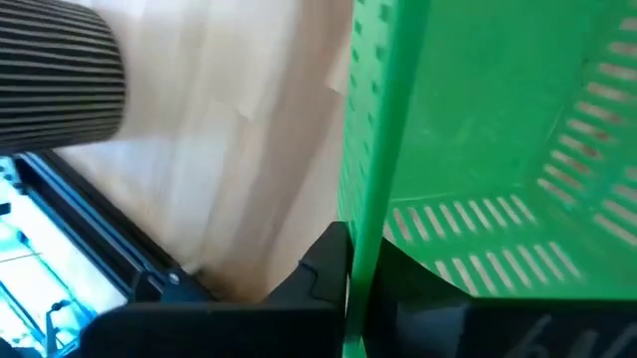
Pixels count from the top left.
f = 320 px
### how far is the point at (161, 139) from the point at (68, 126) in real life
Options: 4.1 cm | 7.3 cm
7.3 cm

### Say the depth of the point at (161, 139).
Options: 29.3 cm | 59.2 cm
29.3 cm

### For the log: distance between the point at (456, 175) and the point at (60, 225)?
Options: 45.8 cm | 27.0 cm
45.8 cm

### Which of the point at (152, 58) and the point at (30, 61) is at the greater distance from the camera?
Options: the point at (152, 58) | the point at (30, 61)
the point at (152, 58)

### Is the point at (460, 221) less than 30 cm from the camera?
Options: Yes | No
Yes

### Which would the camera see as farther away: the point at (60, 225) or the point at (68, 126)?
Options: the point at (68, 126) | the point at (60, 225)
the point at (60, 225)

### Need depth of the point at (456, 175) from the camera.
Options: 18.1 cm | 39.1 cm
18.1 cm

### how far is the point at (460, 221) from the point at (152, 58) in real life
Options: 49.3 cm | 27.3 cm
27.3 cm

